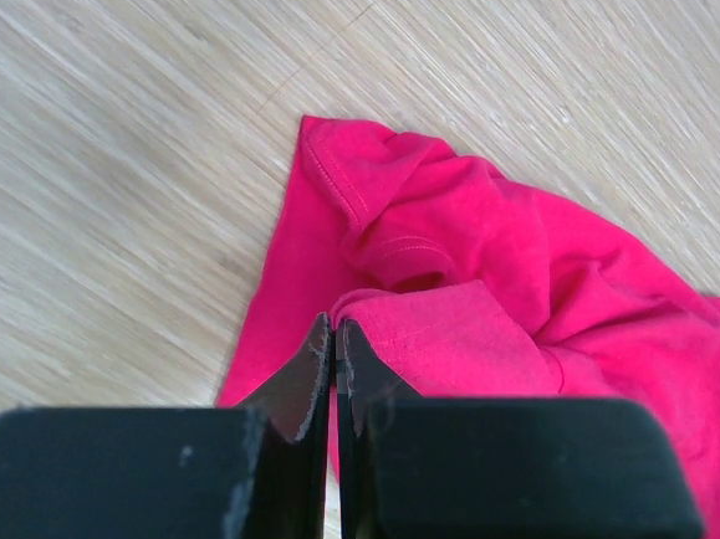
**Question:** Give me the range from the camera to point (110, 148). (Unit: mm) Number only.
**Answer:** 248

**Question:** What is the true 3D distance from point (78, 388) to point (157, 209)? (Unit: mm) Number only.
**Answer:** 102

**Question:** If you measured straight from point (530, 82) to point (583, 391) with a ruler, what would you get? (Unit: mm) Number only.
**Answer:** 211

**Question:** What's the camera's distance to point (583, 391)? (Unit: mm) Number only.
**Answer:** 309

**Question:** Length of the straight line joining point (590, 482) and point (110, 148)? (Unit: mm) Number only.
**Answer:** 272

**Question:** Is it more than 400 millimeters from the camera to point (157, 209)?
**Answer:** No.

